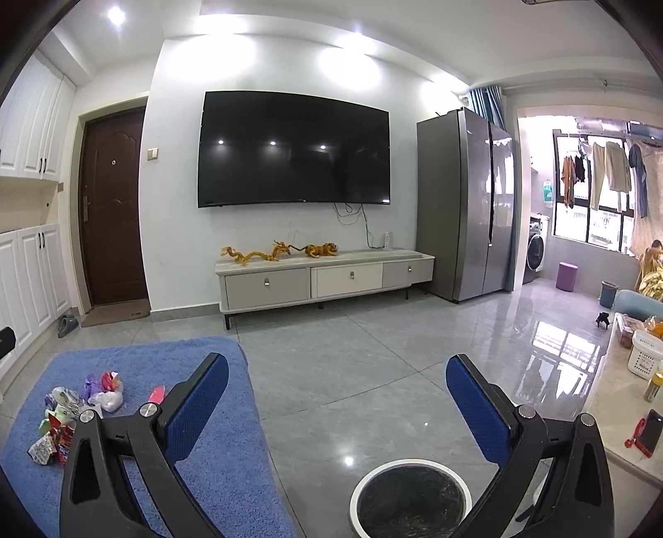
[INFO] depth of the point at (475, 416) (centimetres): 7
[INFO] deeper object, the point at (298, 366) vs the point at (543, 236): point at (543, 236)
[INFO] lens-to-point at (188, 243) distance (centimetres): 159
